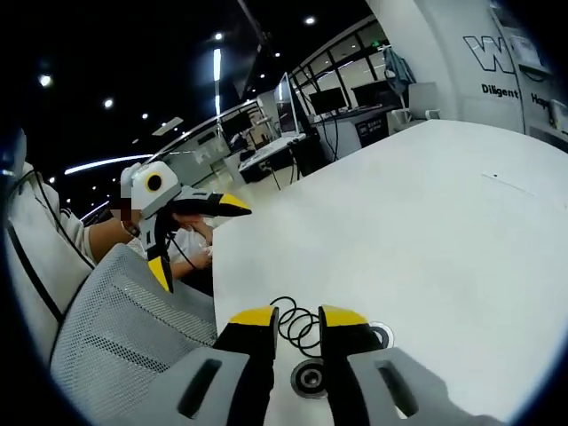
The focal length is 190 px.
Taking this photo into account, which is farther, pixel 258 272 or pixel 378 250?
pixel 258 272

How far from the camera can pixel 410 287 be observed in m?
0.171

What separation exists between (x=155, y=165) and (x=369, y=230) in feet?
1.105

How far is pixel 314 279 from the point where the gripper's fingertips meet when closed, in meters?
0.124

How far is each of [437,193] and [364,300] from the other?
0.820 feet

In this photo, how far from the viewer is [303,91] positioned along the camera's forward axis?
14.090 ft

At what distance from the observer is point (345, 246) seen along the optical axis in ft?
0.895

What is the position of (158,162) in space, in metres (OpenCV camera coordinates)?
(-0.194, -0.080, 0.212)

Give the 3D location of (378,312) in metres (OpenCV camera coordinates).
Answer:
(0.091, 0.100, 0.166)

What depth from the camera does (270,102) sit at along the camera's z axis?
15.275 ft

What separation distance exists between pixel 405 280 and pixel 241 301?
0.227m

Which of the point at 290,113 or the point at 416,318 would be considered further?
the point at 290,113

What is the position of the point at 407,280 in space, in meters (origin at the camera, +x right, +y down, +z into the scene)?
(0.133, 0.072, 0.181)

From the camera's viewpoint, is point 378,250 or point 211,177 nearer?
point 378,250

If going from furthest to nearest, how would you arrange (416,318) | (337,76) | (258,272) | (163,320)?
(337,76)
(258,272)
(163,320)
(416,318)

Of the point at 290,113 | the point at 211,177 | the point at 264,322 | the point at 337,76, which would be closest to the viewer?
the point at 264,322

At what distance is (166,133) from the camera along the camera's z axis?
13.459 feet

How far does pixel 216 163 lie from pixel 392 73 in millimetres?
4805

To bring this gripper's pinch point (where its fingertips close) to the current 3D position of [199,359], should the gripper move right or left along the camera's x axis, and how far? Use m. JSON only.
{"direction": "left", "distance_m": 0.040}

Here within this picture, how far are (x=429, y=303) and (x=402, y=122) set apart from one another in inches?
90.77

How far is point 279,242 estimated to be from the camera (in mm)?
351

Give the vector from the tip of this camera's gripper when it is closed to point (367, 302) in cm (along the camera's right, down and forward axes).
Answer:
(7.9, 3.2, 5.7)

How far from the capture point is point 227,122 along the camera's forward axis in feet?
10.158

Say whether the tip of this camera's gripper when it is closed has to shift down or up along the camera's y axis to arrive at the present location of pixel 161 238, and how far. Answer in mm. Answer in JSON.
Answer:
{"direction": "up", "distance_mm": 33}

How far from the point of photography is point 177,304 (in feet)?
0.733

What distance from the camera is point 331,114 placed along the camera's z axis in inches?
93.41

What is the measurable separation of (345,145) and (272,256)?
6.845ft
